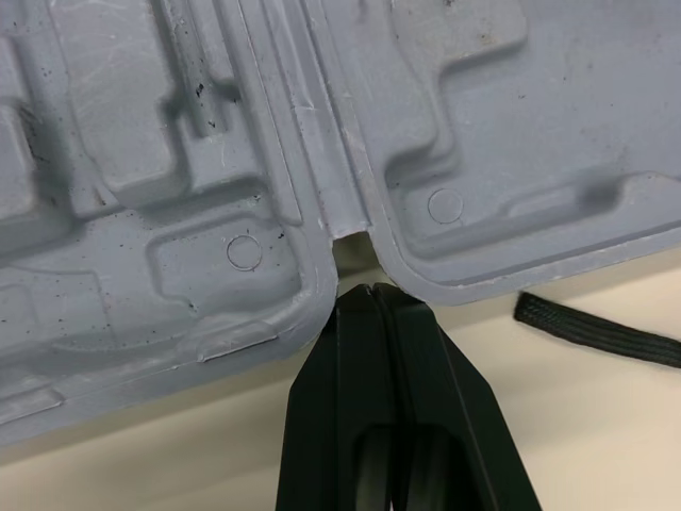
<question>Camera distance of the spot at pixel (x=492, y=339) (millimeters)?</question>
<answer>100 millimetres</answer>
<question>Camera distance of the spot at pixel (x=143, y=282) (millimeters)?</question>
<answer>96 millimetres</answer>
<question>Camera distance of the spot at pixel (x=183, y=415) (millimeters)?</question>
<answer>103 millimetres</answer>
